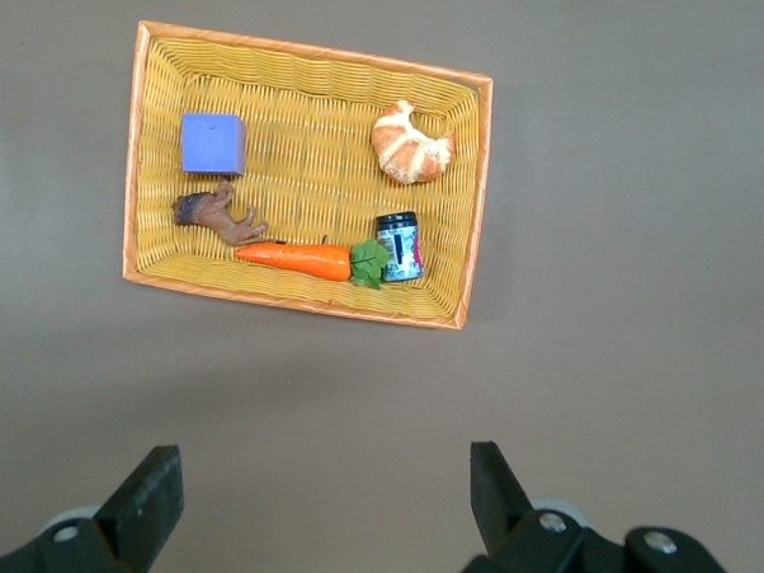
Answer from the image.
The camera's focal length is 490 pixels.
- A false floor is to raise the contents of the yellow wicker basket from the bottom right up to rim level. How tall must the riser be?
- 7.0 cm
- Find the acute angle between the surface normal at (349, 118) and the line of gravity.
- 3°
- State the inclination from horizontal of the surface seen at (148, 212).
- 67°
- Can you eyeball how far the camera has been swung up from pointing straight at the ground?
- 7°
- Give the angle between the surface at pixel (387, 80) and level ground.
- 67°
